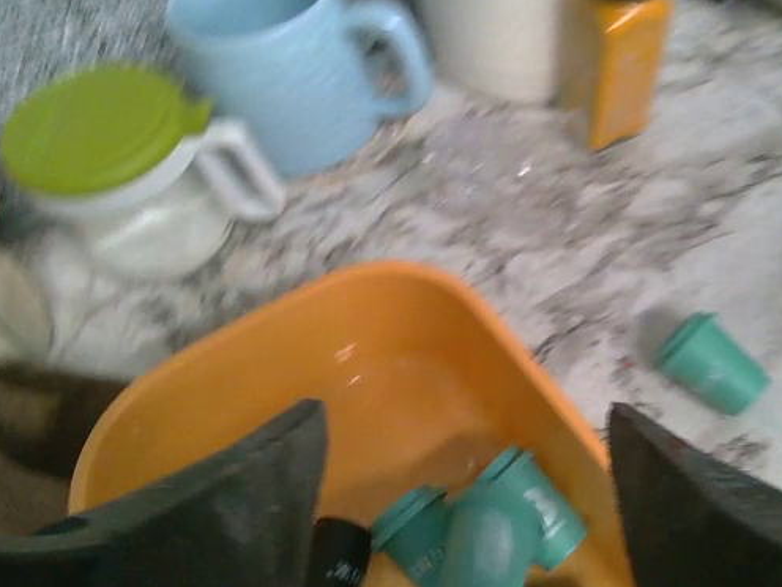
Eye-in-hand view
If the camera turned toward the blue mug and badly overshot, from which edge of the view would the blue mug leave, right or left?
A: left
B: right
-> B
Suppose the lens faces south horizontally: is the blue mug more to the west or east of the image centre?
A: west
B: east
-> B
From the camera's view, which side of the gripper is the orange bottle near column 618, row 14 on, right or left?
A: right
B: left
-> A
